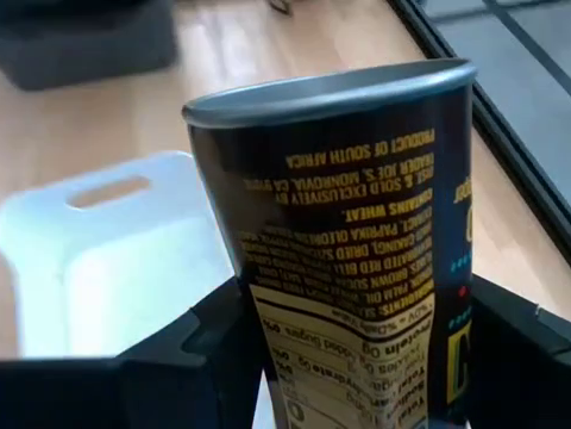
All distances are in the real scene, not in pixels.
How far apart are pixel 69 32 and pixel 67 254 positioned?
22.7cm

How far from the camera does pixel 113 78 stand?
0.441 m

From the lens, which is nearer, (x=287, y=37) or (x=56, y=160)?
(x=56, y=160)

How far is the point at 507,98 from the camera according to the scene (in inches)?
61.90

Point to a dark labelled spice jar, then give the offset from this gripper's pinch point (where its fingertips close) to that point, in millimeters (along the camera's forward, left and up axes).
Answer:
(346,227), offset (-55, 9, 16)

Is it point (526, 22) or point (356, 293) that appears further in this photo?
point (526, 22)

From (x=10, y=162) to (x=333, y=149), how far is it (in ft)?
1.425

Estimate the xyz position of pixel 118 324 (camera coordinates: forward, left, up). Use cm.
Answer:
(30.1, 12.7, -8.4)

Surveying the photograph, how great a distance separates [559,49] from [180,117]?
80.77 inches

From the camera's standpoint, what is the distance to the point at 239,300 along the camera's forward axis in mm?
80

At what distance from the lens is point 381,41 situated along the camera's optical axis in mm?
467

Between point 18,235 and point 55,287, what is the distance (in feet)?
0.160

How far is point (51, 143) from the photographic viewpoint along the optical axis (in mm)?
396

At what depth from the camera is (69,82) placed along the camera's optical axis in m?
0.431

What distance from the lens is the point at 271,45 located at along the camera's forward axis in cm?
46.6

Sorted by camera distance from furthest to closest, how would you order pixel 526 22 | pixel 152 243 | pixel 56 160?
pixel 526 22, pixel 56 160, pixel 152 243

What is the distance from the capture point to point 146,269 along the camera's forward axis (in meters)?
0.322

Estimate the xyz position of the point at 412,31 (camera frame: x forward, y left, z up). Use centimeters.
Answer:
(47.0, -15.9, 22.8)
